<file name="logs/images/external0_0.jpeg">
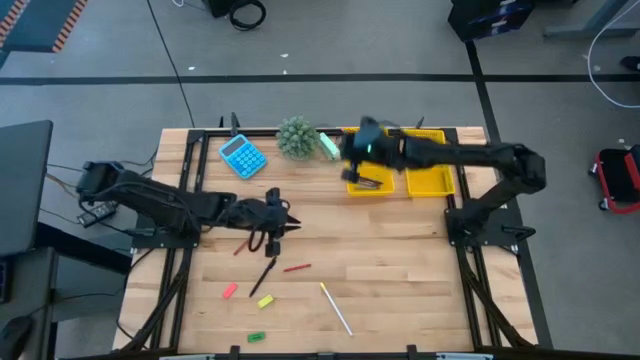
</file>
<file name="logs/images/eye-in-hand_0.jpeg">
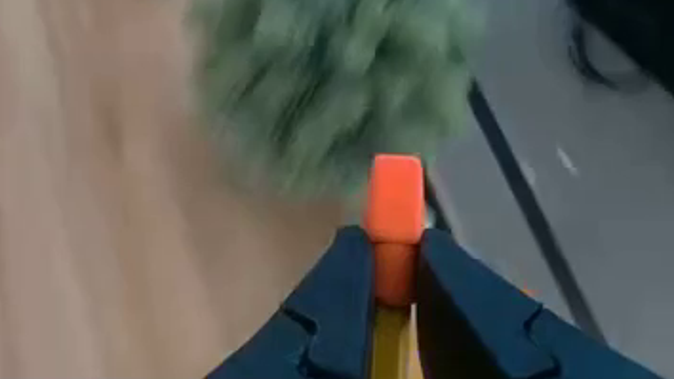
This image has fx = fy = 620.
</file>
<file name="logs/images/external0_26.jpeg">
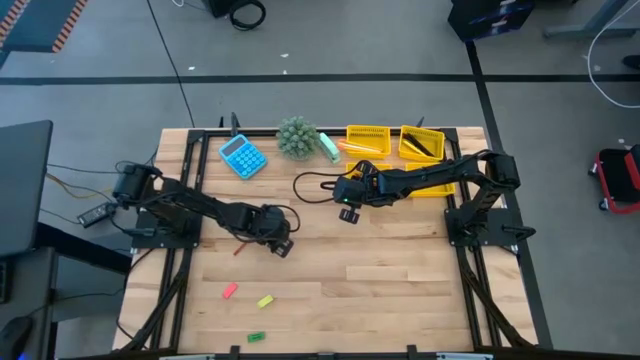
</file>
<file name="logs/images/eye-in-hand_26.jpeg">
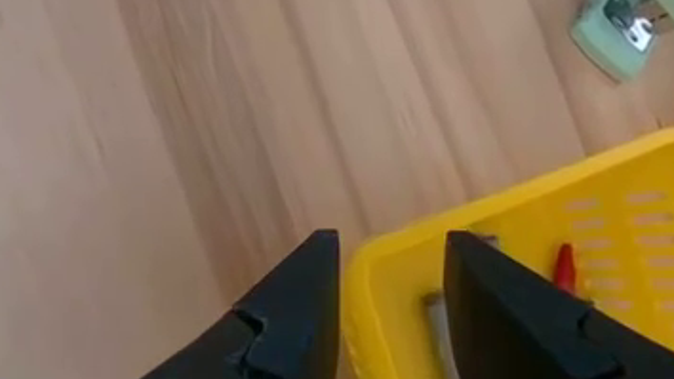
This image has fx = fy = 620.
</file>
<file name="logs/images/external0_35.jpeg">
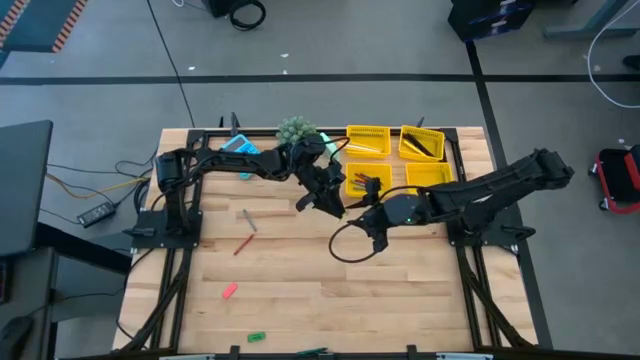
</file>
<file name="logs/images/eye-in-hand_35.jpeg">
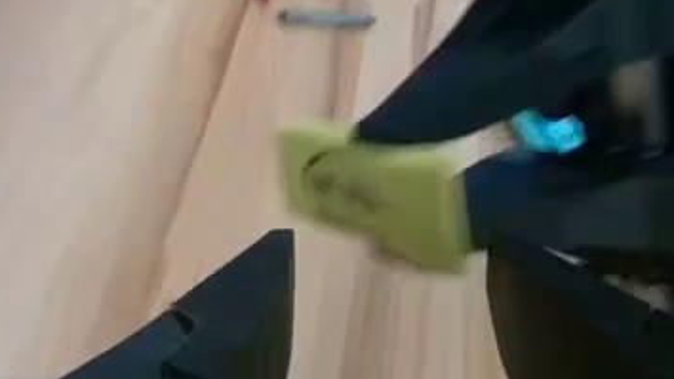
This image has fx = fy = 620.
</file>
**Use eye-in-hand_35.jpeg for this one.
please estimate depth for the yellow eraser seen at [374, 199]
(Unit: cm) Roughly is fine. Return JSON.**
{"answer_cm": 11}

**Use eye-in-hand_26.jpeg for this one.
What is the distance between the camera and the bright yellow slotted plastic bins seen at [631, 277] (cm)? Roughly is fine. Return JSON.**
{"answer_cm": 21}

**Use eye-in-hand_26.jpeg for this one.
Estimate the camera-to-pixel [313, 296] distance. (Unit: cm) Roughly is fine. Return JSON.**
{"answer_cm": 8}

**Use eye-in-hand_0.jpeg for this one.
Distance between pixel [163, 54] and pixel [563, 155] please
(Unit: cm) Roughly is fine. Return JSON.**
{"answer_cm": 161}

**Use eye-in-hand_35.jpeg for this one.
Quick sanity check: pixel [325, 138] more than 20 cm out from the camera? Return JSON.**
{"answer": false}

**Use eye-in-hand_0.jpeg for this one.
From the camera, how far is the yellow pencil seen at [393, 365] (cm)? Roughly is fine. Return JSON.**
{"answer_cm": 10}

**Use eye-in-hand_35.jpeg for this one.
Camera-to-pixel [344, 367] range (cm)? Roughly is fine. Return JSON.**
{"answer_cm": 35}

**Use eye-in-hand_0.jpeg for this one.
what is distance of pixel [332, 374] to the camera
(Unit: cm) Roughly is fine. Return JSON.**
{"answer_cm": 6}

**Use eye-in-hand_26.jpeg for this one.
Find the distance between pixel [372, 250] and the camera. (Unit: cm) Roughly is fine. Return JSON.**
{"answer_cm": 14}

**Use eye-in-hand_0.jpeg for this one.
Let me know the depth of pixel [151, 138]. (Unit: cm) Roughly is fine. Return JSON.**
{"answer_cm": 34}

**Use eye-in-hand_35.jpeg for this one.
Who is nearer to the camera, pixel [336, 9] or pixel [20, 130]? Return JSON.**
{"answer": "pixel [20, 130]"}

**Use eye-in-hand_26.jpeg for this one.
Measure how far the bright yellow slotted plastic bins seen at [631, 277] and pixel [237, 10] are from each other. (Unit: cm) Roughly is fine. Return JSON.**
{"answer_cm": 16}

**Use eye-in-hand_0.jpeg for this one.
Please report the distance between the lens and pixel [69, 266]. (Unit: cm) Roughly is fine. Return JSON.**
{"answer_cm": 30}

